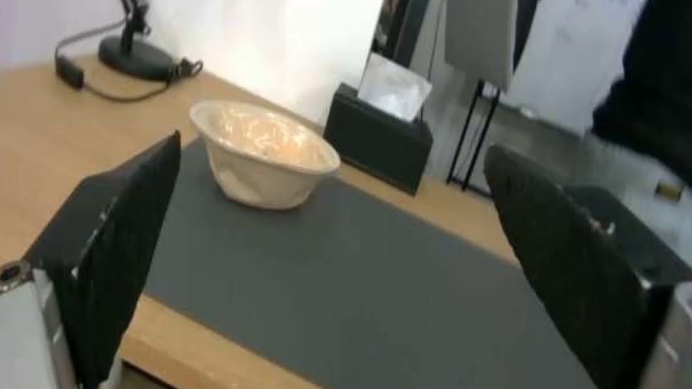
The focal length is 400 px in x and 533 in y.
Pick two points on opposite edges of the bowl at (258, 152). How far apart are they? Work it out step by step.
Real span ≈ 13.6 cm
Edge pixels: (241, 201), (274, 112)
Span in pixels = √((274 − 241)² + (201 − 112)²) = 95 px
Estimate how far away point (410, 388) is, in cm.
36.7
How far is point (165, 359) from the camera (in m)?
0.315
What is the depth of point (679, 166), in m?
1.001
